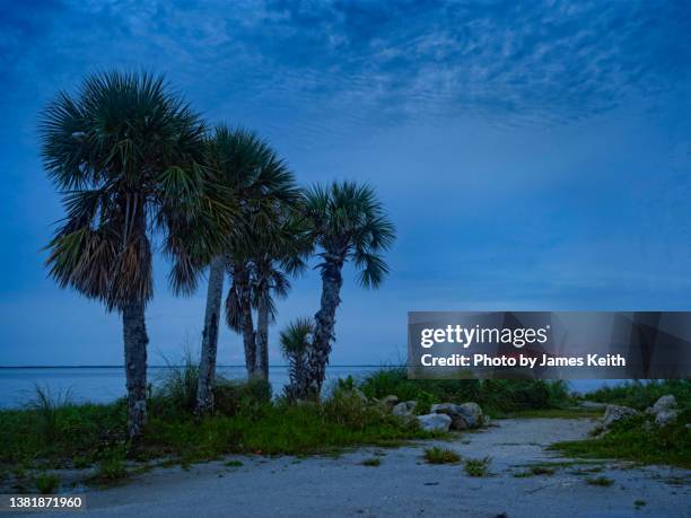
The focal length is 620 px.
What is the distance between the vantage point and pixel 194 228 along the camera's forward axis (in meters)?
13.2

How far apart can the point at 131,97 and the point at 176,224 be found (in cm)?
278

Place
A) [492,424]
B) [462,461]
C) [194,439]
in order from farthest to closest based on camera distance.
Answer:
[492,424]
[194,439]
[462,461]

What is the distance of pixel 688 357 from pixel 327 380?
43.5 feet

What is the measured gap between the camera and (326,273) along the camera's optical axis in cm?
1842

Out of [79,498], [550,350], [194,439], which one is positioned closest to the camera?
[79,498]

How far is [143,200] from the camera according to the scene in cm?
1323

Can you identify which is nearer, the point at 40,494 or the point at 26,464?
the point at 40,494

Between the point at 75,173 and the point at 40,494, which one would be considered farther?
the point at 75,173

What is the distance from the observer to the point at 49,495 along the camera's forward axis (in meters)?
8.38

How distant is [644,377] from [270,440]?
16401 mm

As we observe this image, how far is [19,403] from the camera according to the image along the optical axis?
14.4 metres

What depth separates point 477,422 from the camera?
54.2 feet

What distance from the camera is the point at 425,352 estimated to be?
72.2 ft

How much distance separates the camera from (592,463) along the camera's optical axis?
996 cm

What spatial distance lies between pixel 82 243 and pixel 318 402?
6558mm

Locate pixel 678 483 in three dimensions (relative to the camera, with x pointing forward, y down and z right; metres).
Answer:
(8.13, 2.97, 4.40)

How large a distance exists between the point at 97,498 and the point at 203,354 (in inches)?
249

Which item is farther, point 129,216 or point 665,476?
point 129,216

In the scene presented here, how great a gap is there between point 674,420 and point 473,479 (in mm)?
5031

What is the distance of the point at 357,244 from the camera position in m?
19.0

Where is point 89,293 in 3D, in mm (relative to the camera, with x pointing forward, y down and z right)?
(12680, 721, -5270)

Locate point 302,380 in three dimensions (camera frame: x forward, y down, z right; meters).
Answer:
(18.19, 3.60, -1.28)
